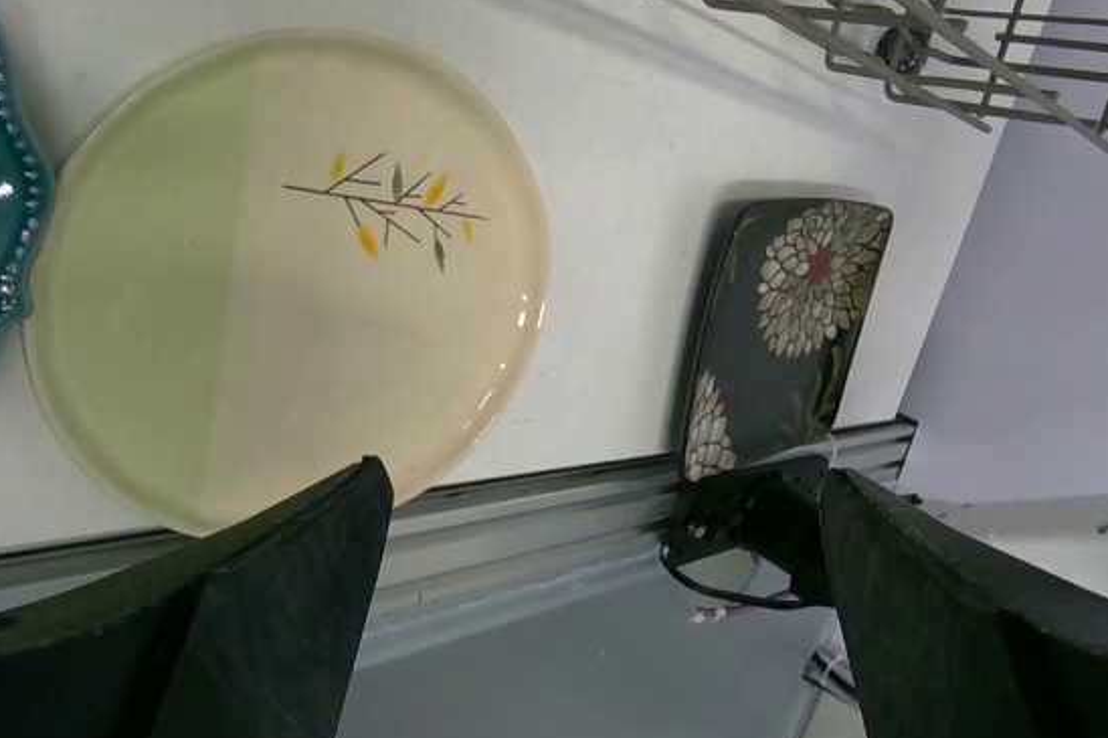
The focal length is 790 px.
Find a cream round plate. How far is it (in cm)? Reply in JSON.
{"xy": [294, 267], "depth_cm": 30.5}
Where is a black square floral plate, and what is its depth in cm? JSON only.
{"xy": [801, 259], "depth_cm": 55.1}
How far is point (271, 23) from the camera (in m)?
0.272
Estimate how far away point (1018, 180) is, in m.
0.763
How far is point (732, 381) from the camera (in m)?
0.549
